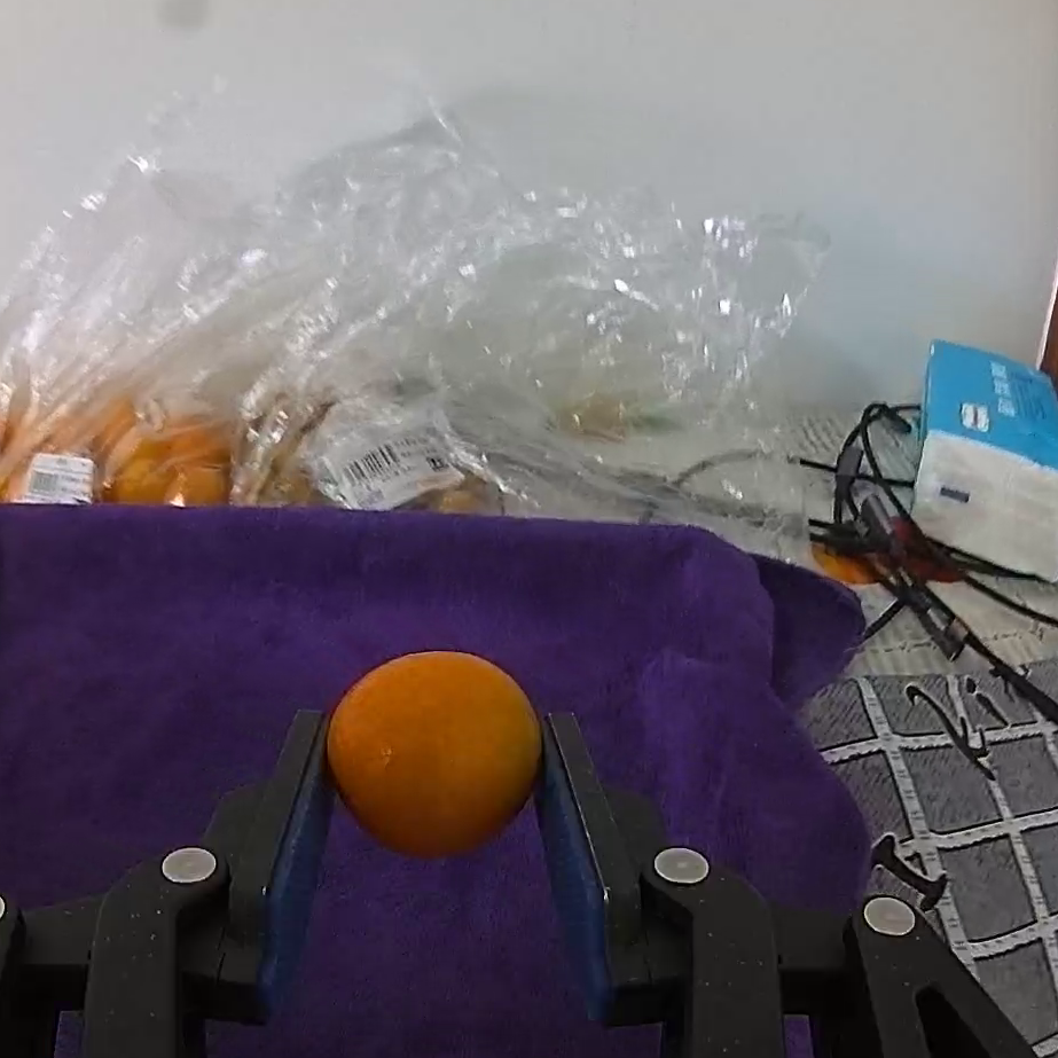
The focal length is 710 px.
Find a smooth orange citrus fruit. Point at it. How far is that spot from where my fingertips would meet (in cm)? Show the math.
Where the fingertips would meet: at (441, 747), depth ≈ 12.9 cm
Smooth orange citrus fruit: at (436, 736), depth ≈ 9.9 cm
Forward = object depth − fingertip depth = 9.9 − 12.9 = -3.0 cm
Right of the fingertips ≈ -0.1 cm
Down from the fingertips ≈ -1.0 cm
Total distance = √(forward² + right² + down²) = √((-3.0)² + (-0.1)² + (-1.0)²) = 3.2 cm
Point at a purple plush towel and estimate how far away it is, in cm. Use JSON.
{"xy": [106, 669], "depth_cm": 25.2}
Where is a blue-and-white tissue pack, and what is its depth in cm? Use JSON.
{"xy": [1003, 483], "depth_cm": 23.8}
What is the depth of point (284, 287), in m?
0.330
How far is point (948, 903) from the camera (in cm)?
14.4
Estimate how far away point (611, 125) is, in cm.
30.5
